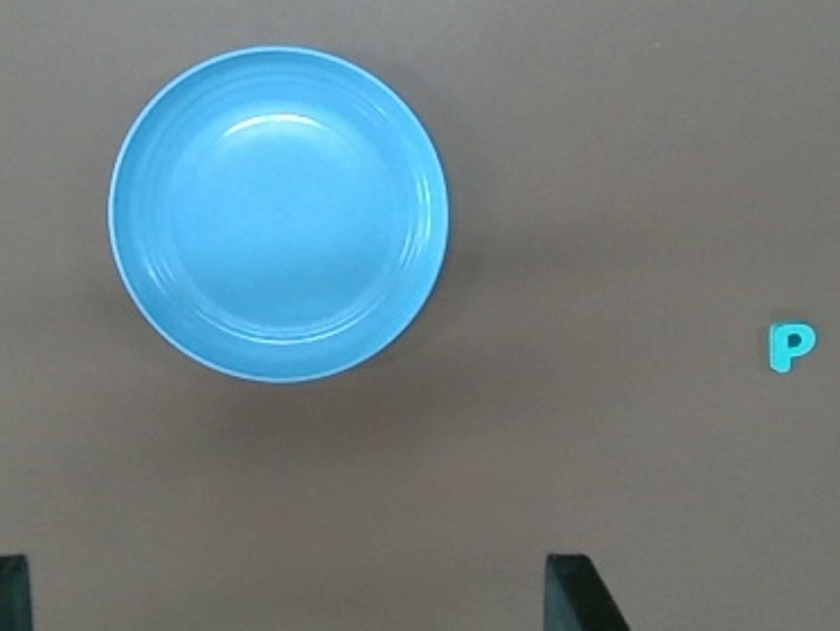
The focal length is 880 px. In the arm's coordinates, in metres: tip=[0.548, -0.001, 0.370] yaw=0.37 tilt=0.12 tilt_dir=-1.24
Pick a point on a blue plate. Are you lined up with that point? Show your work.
Blue plate: at (280, 194)
Spot straight below the gripper: (330, 221)
Offset right in the image: about -0.030 m
Offset up in the image: about 0.016 m
Image right, in the arm's axes = (cos(yaw), sin(yaw)) = (cos(0.37), sin(0.37)) = (0.932, 0.362)
Image up, in the arm's axes = (-sin(yaw), cos(yaw)) = (-0.362, 0.932)
Move = offset right * image right + offset up * image up = -0.030 * (0.932, 0.362) + 0.016 * (-0.362, 0.932) = (-0.034, 0.004) m
Goal = tip + move = (0.548, -0.001) + (-0.034, 0.004) = (0.514, 0.003) m
Length of the move = sqrt((-0.034)^2 + 0.004^2) = 0.034 m
Lined up (within 0.02 m)? 0.034 >= 0.02, so no
